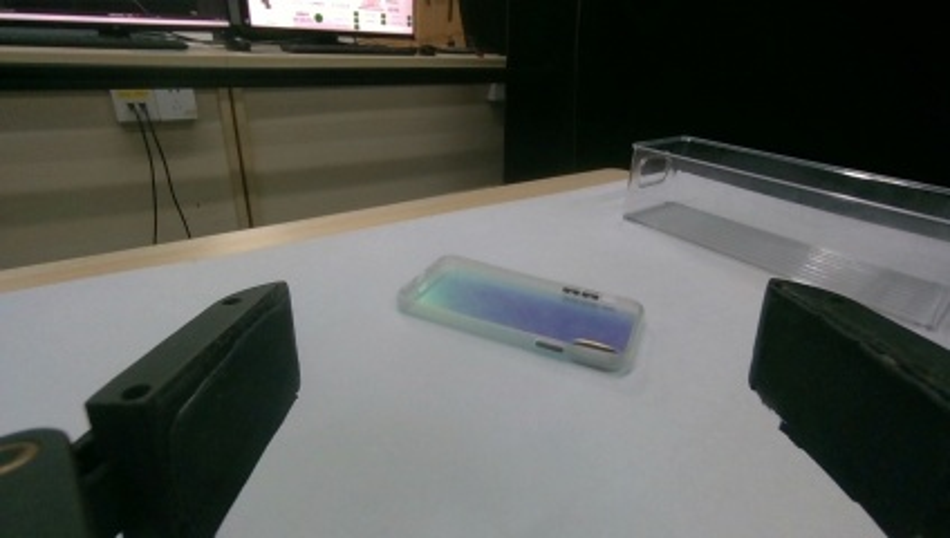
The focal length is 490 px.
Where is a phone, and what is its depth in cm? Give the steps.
Pixel: (567, 321)
Endpoints: (409, 282), (637, 339)
Apparent size = √((637 - 409)² + (339 - 282)²) = 235 px
True size ≈ 15.0 cm
Distance from the camera = focal length · true size / apparent size = 490 · 15.0 / 235 = 31.3 cm
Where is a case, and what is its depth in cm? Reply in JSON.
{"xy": [843, 229], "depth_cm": 34.1}
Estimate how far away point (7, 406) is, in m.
0.216
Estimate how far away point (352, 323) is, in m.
0.292
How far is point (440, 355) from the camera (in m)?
0.269
